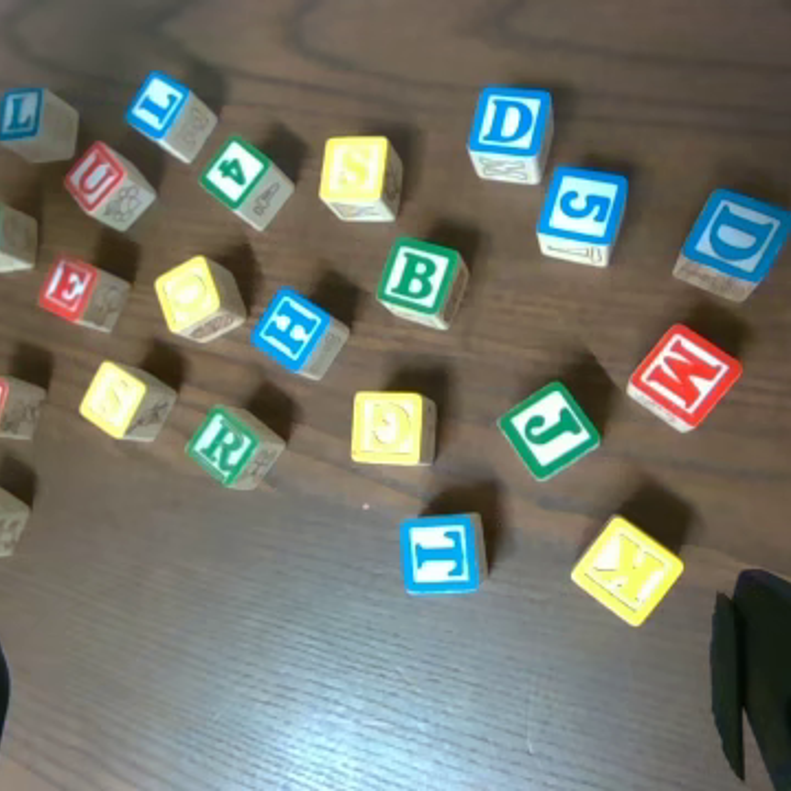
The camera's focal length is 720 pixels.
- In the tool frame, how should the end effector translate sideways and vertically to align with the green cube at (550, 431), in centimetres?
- right 8.2cm, down 6.0cm
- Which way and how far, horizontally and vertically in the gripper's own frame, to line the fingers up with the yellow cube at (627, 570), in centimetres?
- right 10.7cm, down 10.0cm
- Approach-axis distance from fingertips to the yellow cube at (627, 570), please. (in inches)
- 5.7in
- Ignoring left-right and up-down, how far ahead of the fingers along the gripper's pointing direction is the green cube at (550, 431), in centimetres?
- 17.9cm
